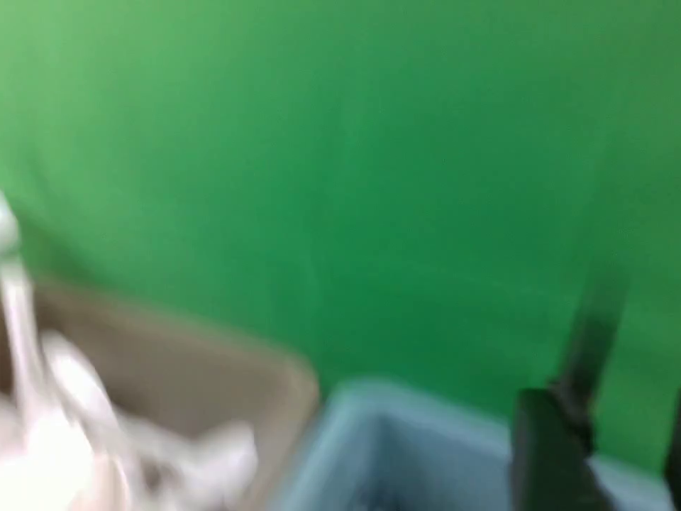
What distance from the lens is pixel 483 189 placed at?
323 mm

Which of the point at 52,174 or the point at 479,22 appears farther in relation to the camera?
the point at 52,174

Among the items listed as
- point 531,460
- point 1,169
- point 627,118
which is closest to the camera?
point 531,460

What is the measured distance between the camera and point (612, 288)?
0.315 metres

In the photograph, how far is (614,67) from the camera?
0.276 meters

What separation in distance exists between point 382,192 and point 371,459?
0.535 ft

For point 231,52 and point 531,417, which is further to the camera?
point 231,52

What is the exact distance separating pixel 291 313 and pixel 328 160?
0.108m

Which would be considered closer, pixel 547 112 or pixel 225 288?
pixel 547 112

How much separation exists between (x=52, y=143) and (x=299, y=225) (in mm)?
187

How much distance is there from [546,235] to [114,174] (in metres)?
0.278

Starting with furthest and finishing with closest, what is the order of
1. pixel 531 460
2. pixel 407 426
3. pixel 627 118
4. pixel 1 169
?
1. pixel 1 169
2. pixel 407 426
3. pixel 627 118
4. pixel 531 460

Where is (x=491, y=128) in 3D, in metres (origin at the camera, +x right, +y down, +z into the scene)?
(0.073, -0.062, 0.309)

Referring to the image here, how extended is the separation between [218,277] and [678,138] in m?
0.281

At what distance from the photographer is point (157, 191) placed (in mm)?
420

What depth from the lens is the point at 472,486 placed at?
365 millimetres

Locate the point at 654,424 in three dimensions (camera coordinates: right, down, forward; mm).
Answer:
(169, 91, 337)

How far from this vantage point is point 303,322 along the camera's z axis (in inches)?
16.17

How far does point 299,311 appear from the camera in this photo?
16.06 inches

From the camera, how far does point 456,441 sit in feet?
1.175

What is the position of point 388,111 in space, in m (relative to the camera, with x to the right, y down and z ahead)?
(0.025, -0.074, 0.330)

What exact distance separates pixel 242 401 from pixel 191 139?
171 mm

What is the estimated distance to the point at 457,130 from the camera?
31.8cm
